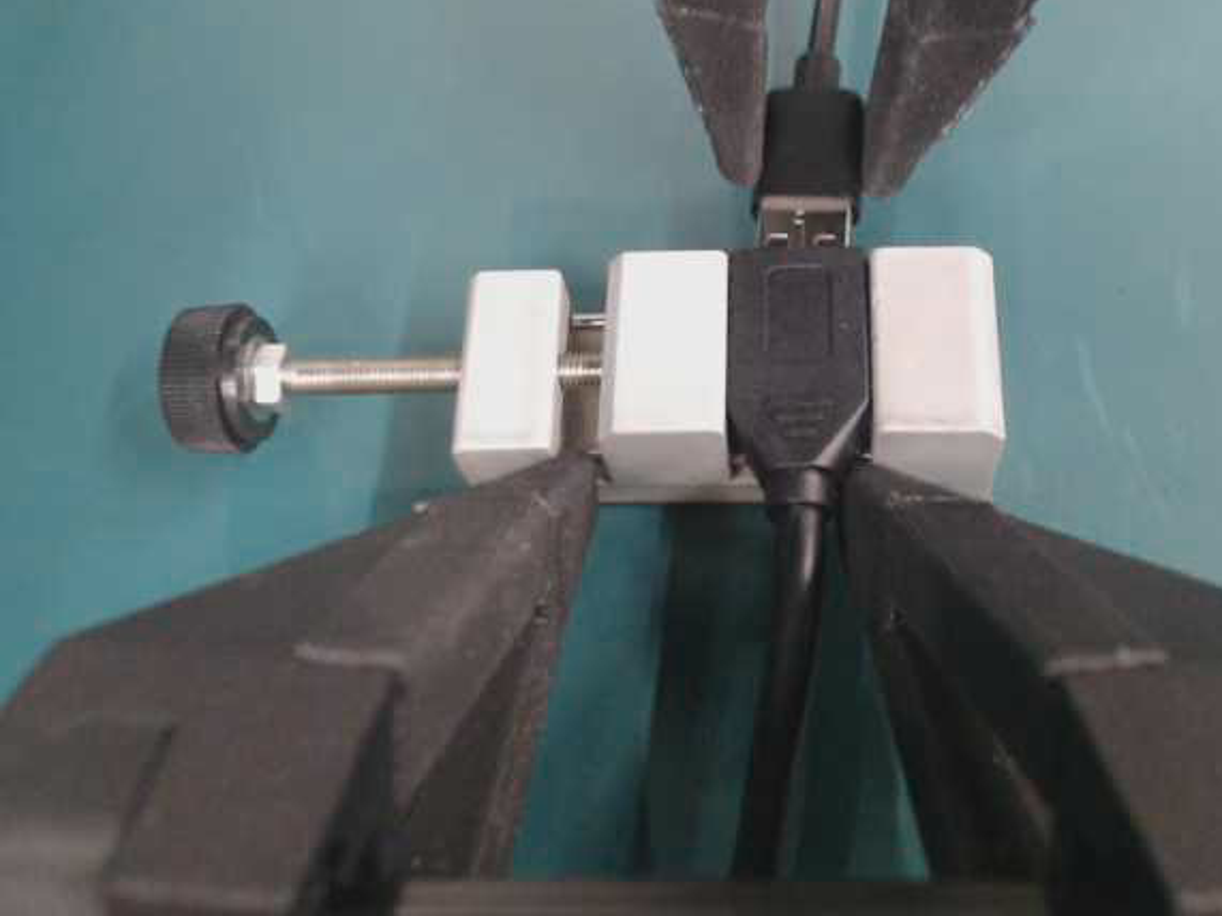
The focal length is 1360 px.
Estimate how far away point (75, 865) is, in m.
0.069
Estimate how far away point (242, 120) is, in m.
0.205
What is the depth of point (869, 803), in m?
0.151
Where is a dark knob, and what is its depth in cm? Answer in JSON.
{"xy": [206, 411], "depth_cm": 15.9}
